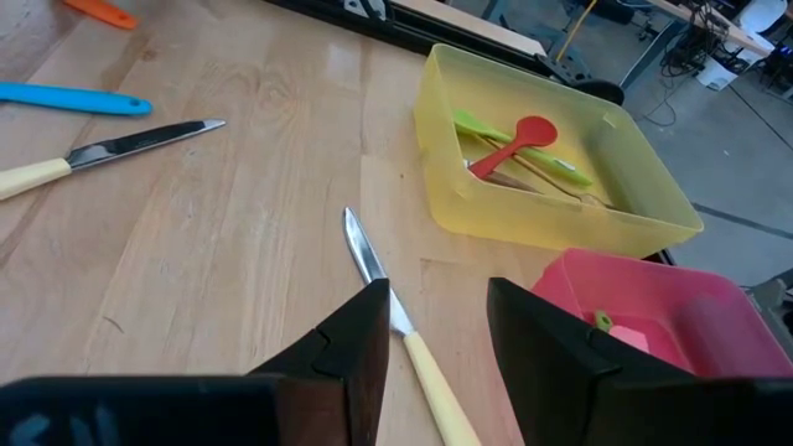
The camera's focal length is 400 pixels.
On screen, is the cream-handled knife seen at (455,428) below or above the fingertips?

The cream-handled knife seen at (455,428) appears below the fingertips in the frame.

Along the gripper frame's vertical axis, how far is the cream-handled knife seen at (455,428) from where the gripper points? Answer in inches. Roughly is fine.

For the arm to point straight at the cream-handled knife seen at (455,428), its up/down shift in the end effector's frame is 5 inches down.

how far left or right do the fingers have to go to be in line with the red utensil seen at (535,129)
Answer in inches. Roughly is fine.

Should be 5 inches right.

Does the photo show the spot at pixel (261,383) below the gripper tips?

Yes.

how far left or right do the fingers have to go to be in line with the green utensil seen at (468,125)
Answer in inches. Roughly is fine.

Should be 2 inches right.

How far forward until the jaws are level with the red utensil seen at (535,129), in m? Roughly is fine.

About 0.35 meters along the axis.

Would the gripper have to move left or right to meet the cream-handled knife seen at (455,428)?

I'm going with right.

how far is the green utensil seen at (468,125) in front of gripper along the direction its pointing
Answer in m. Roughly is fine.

The green utensil seen at (468,125) is 0.32 meters ahead.

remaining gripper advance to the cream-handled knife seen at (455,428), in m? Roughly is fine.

About 0.07 meters.

